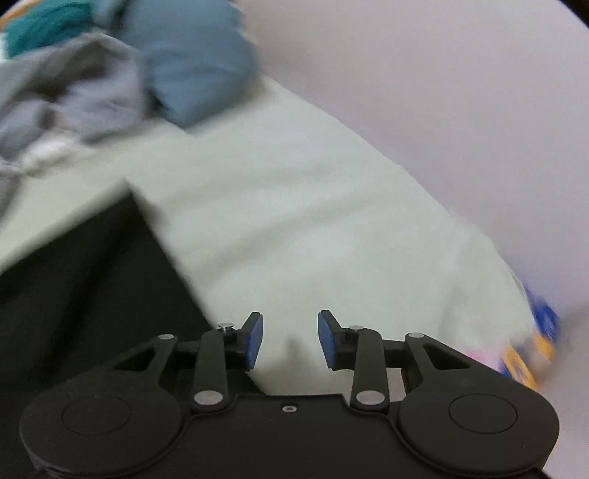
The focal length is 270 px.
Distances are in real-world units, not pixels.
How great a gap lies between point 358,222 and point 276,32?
56.3 centimetres

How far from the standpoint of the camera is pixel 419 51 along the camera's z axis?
33.2cm

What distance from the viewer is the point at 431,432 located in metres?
0.04

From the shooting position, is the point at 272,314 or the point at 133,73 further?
the point at 133,73

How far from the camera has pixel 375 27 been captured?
0.36 meters

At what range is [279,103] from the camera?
469 millimetres

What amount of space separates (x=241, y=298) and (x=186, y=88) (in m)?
0.36

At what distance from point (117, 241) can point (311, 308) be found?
210 mm

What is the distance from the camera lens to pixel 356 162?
15.59 inches

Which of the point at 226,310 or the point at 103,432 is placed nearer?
the point at 103,432

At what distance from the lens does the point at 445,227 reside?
332 millimetres

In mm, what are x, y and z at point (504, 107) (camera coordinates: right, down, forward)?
(326, -227, 280)

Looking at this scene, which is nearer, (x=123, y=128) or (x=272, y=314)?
(x=272, y=314)

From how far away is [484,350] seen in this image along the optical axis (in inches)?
9.60

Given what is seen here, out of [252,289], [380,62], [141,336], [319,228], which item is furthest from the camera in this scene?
[380,62]

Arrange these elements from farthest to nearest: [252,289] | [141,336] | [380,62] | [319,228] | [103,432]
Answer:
[380,62], [319,228], [252,289], [141,336], [103,432]

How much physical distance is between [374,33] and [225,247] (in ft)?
1.53

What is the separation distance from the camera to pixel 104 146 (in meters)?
0.33

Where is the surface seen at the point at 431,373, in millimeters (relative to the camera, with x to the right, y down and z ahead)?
(38, 32, 62)

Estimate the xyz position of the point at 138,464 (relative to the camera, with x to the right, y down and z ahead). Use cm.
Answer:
(-2.8, 3.7, 3.2)

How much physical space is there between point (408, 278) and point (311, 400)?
25.5 cm

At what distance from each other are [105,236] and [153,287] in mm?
81

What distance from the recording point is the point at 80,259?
0.22 meters
